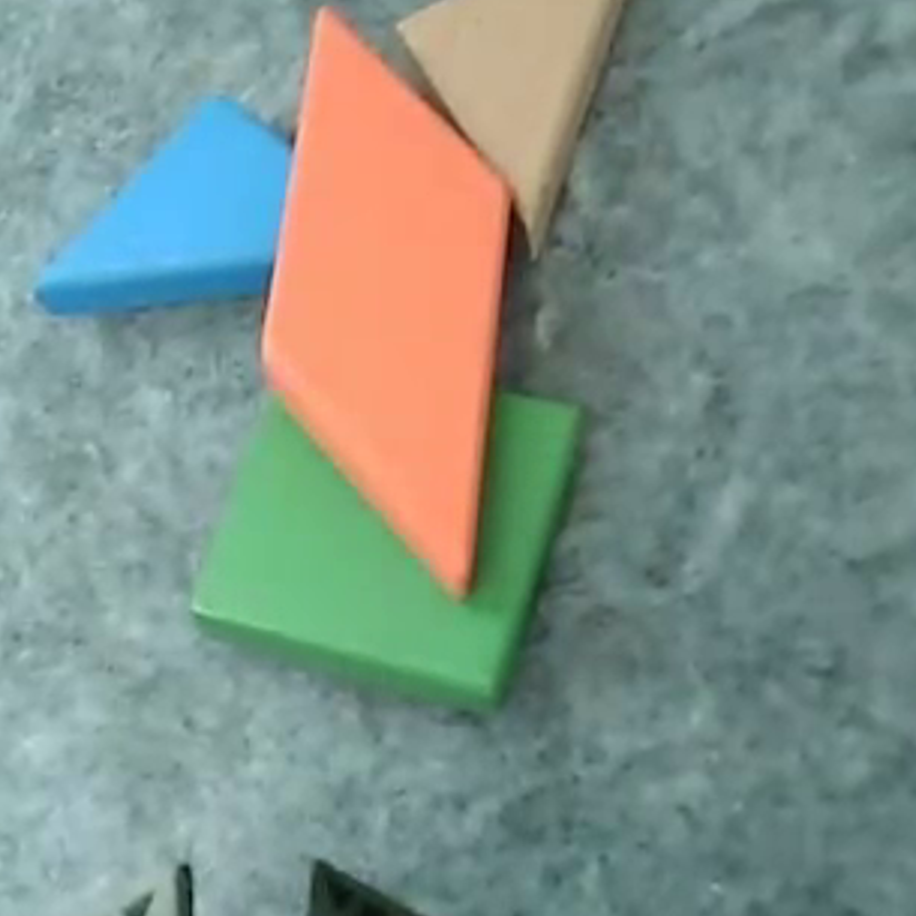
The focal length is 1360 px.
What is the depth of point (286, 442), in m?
0.147
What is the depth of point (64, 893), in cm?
14.8
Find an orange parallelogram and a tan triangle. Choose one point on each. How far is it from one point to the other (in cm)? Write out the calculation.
Orange parallelogram: at (388, 286), depth ≈ 14.7 cm
Tan triangle: at (527, 52), depth ≈ 15.1 cm
Difference in the image plane ≈ 3.1 cm
Depth difference = 15.1 − 14.7 = 0.4 cm
Distance = √(difference in the image plane² + depth difference²) = √(3.1² + 0.4²) = 3.1 cm
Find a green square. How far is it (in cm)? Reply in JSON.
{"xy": [334, 572], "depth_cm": 14.3}
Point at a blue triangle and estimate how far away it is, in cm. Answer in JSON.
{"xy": [163, 220], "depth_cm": 15.4}
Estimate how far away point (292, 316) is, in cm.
14.7
